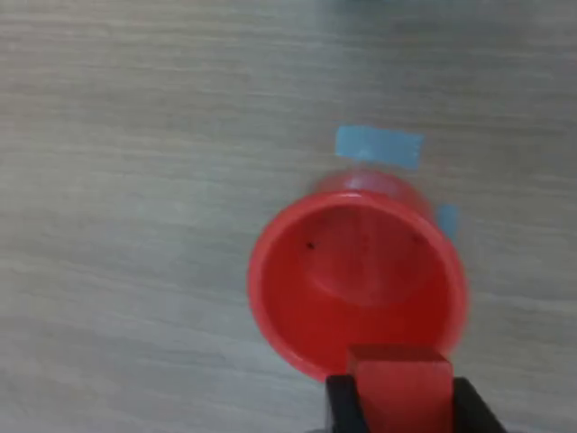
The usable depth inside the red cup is 7 centimetres.
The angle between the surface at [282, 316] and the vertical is 2°.
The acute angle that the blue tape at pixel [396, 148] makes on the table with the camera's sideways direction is 8°.
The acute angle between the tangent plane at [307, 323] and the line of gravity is 1°.
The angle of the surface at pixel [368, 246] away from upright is 83°.
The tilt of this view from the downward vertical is 22°.
